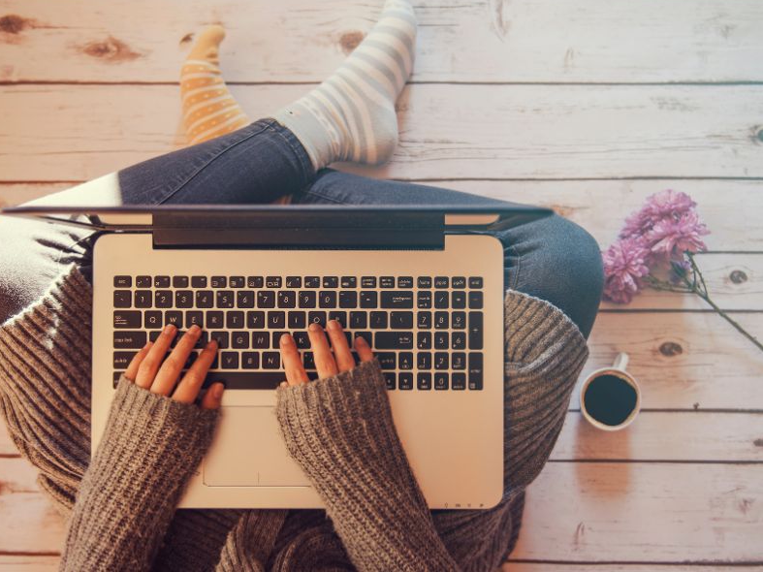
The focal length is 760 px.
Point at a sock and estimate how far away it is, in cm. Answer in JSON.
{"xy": [206, 92], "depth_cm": 88.9}
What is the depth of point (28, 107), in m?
0.930
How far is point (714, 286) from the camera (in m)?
0.914
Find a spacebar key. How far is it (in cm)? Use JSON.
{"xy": [246, 380], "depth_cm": 67.0}
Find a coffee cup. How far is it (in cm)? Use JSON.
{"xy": [611, 397], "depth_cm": 86.3}
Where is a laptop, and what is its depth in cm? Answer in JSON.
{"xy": [296, 288], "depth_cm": 66.8}
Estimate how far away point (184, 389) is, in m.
0.658
